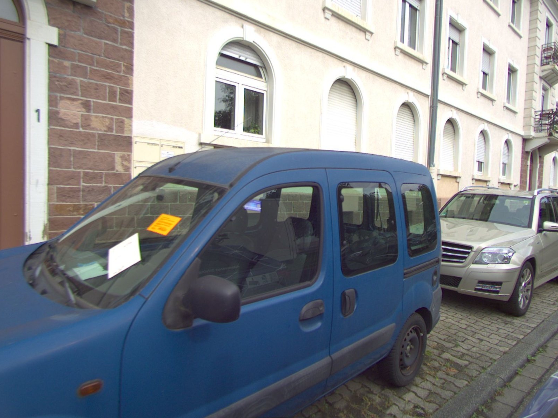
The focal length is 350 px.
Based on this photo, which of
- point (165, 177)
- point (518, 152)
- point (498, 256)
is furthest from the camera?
point (518, 152)

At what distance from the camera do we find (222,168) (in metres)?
1.89

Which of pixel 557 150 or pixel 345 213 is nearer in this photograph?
pixel 345 213

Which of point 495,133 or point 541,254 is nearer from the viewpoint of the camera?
point 541,254

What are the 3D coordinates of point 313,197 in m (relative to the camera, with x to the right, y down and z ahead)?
(0.19, -0.07, 2.00)

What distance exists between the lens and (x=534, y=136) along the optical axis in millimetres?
15447

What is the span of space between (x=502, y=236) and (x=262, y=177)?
4.23 m

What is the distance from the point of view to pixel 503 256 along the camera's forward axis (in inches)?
172

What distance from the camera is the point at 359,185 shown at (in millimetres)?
2253

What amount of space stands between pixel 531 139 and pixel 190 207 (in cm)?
1872

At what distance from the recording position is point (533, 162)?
55.1 feet

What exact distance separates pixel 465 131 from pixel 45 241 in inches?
491

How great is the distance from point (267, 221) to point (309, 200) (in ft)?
1.22

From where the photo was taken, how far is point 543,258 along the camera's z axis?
16.1 ft

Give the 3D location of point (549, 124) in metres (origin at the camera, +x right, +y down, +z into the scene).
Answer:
(13.18, -3.97, 16.70)

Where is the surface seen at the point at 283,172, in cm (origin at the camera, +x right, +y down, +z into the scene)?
(2, -16, 163)

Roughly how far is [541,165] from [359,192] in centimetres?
1961

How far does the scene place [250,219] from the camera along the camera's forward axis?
2554 mm

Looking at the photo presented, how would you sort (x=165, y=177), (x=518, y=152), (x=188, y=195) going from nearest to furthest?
1. (x=188, y=195)
2. (x=165, y=177)
3. (x=518, y=152)

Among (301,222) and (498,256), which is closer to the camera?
(301,222)

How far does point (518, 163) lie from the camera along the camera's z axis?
15.2 meters

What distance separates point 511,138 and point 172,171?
16429 mm

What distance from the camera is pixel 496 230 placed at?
15.3 ft
